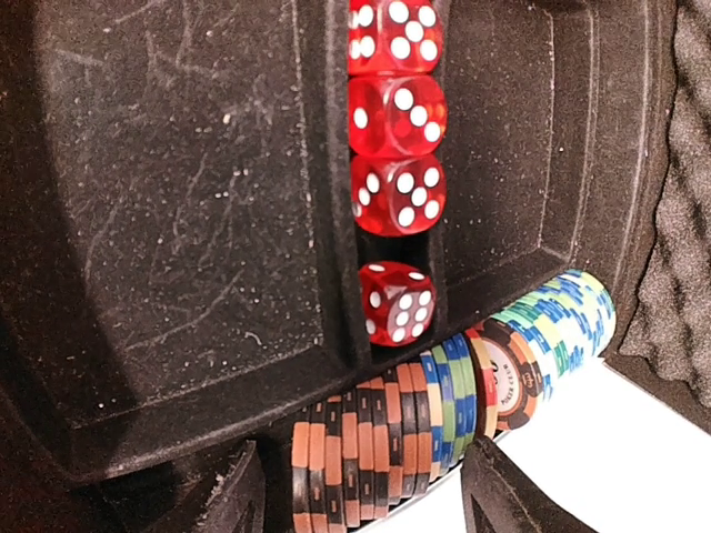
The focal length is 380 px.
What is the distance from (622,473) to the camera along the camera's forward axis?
10.2 cm

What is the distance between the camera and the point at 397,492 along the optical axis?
0.078 metres

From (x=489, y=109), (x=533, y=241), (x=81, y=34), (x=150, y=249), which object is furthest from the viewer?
(x=533, y=241)

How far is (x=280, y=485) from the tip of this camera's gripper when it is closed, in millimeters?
26

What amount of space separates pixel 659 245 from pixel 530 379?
0.093 meters

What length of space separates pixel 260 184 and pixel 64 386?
60 mm

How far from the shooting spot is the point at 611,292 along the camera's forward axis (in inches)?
4.79

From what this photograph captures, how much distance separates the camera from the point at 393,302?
82 millimetres

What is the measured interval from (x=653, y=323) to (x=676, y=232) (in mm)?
42

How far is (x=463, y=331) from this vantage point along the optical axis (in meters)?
0.104

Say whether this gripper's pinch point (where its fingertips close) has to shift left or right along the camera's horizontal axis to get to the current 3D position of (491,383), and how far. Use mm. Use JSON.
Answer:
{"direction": "right", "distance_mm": 34}

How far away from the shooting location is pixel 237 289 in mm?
76

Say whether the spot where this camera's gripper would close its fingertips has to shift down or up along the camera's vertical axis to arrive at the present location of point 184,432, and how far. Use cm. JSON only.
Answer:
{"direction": "up", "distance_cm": 1.8}

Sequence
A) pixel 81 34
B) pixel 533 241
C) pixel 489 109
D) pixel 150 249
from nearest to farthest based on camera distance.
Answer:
pixel 81 34 < pixel 150 249 < pixel 489 109 < pixel 533 241

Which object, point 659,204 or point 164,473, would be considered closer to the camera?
point 164,473

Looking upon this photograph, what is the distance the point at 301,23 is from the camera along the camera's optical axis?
0.199 feet

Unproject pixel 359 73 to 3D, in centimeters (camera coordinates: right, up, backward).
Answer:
(0.0, 3.6, -6.5)

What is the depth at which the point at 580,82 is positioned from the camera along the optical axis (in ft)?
0.342

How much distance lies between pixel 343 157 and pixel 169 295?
0.043 meters

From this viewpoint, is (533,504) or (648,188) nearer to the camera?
(533,504)

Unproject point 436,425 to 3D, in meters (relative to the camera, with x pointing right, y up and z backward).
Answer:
(0.019, -0.038, -0.083)

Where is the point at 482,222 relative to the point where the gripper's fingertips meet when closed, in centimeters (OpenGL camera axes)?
(3.7, 6.5, -2.0)

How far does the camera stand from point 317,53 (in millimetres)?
60

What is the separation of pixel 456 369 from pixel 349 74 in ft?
0.241

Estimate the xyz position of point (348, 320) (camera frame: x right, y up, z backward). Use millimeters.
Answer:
(-2, -12, -81)

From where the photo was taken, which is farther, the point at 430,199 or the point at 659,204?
the point at 659,204

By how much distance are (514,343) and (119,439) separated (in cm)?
10.3
